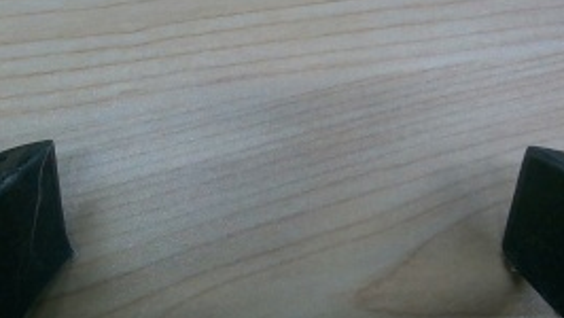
Camera distance of pixel (73, 259)? Its depth is about 9 cm.
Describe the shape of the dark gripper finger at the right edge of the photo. It is blocky and angular, with flat faces and fairly straight edges.
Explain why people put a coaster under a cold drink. A coaster catches the moisture that drips off the glass and keeps it from marking the furniture.
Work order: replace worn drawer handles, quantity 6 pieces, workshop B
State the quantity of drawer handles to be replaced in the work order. 6 pieces
How far does pixel (54, 259) lie from the point of view of this shot? 8 cm.
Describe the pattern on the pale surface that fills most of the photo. It has gently curving, darker grain lines running across it.
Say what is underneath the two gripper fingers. A light wooden surface
For this image, is the table near (270, 30) less than 20 cm away from the camera? (Y/N) Y
What's the spatial distance between the table near (270, 30) and pixel (416, 215)? They're about 6 cm apart.
